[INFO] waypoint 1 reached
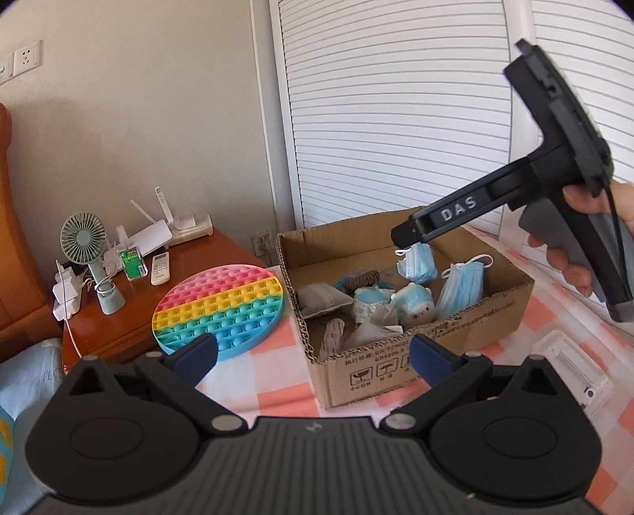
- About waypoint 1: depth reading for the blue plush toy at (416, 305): 0.293 meters
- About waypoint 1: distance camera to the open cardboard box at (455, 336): 0.251 meters
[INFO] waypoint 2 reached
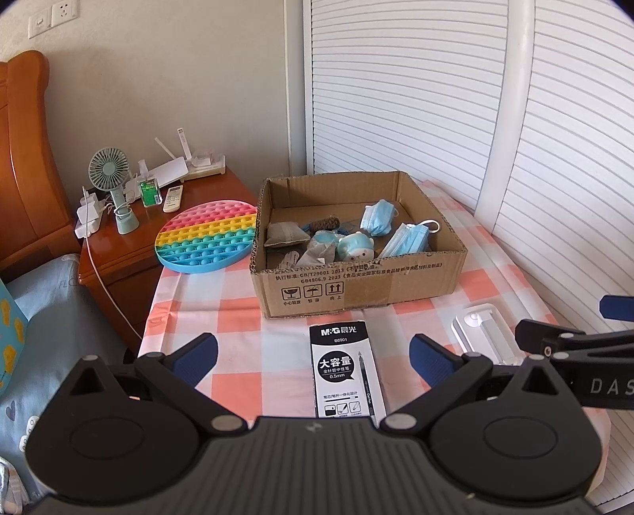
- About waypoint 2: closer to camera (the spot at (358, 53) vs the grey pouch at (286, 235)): the grey pouch at (286, 235)
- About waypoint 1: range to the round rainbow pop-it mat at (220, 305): 0.395 meters
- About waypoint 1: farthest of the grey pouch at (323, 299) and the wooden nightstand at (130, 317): the wooden nightstand
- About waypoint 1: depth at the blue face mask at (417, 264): 0.357 meters
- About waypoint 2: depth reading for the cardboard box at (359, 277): 0.325 meters
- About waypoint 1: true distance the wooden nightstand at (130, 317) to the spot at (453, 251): 0.587 meters
